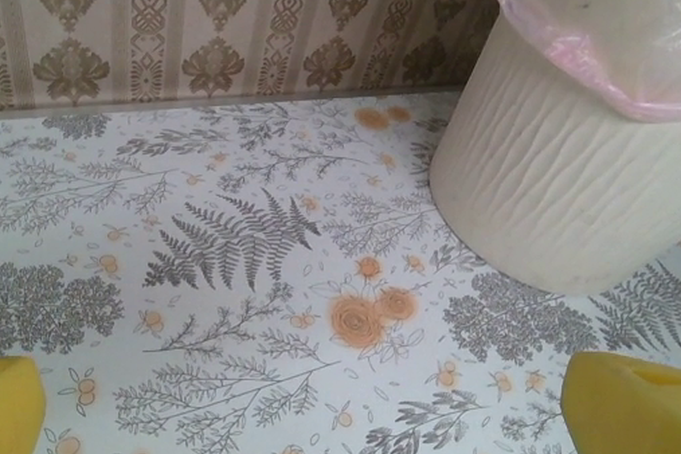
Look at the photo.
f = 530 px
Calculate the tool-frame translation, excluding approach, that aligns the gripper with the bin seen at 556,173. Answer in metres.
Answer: 0.197 right / 0.091 down
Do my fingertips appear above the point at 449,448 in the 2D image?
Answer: yes
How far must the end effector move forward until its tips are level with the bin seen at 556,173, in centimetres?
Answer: 29.0
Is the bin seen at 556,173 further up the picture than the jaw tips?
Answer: yes
